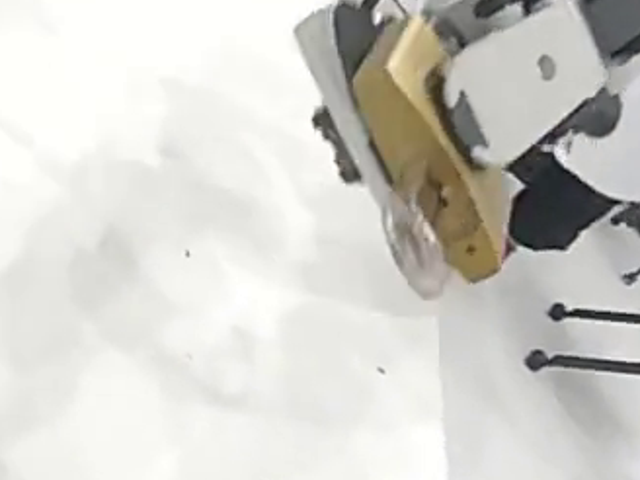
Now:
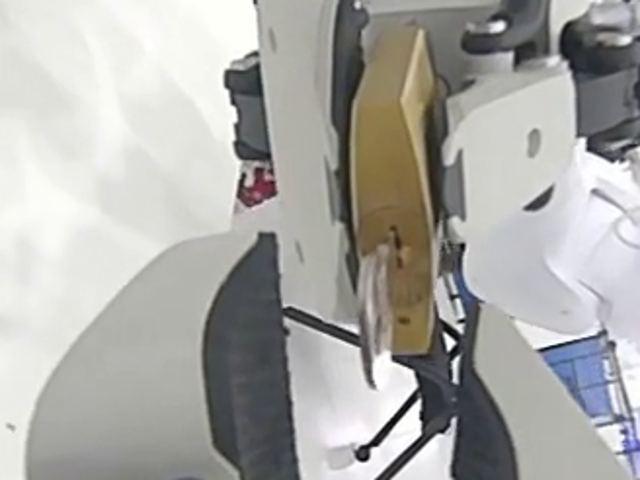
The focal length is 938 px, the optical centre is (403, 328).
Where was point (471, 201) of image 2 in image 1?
[487, 130]
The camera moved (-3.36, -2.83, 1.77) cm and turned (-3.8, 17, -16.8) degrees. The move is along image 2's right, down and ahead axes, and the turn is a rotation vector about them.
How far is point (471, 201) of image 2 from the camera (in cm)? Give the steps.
Match in image 1: (487, 130)
Lens distortion: small
Without the rotation = (487, 130) rotated by (3.8, -17, 16.8) degrees = (274, 55)
Shift in x = 274 − 471 = -197 px
Pixels from centre = 274 − 403 = -129 px
Depth = (focal length × move right − pixels from centre × move ahead) ÷ shift = (938 × (-3.36) − (-129) × 1.77) ÷ (-197) = (-3151.68 − (-228.33)) ÷ (-197) = -2923.35 ÷ (-197) = 14.8 cm
